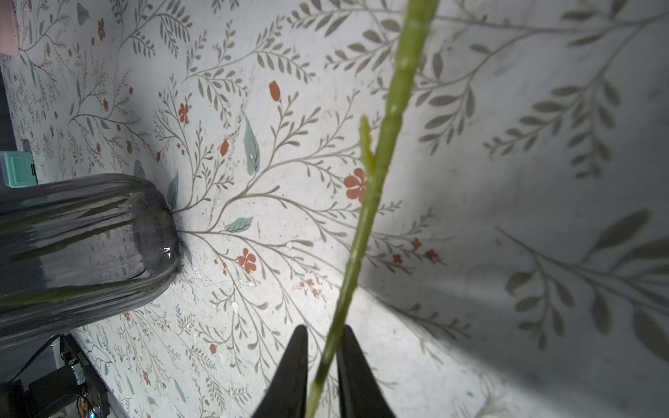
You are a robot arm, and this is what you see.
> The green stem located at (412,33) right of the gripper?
Yes.
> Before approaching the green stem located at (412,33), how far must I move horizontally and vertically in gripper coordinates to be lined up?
3.0 cm to the right, then 10.1 cm up.
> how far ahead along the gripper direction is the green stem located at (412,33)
3.8 cm.
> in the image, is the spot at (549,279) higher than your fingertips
Yes.
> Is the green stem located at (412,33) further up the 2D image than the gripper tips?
Yes.
